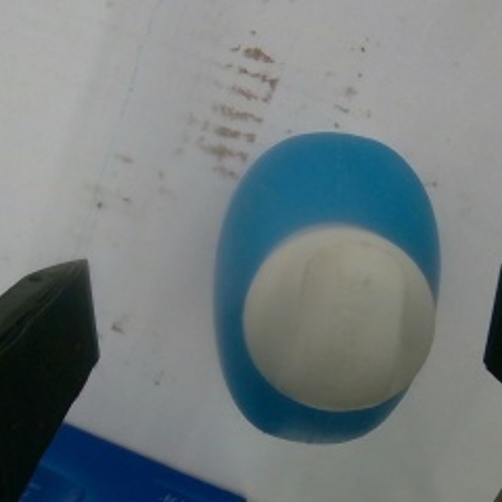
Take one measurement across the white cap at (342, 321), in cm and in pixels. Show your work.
Actual size ≈ 3.2 cm
Endpoints: (254, 277), (424, 362)
Size in the image = √((424 − 254)² + (362 − 277)²) = 190 px
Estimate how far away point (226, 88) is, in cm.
24.8
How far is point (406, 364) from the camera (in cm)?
7.4
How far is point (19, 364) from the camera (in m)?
0.069
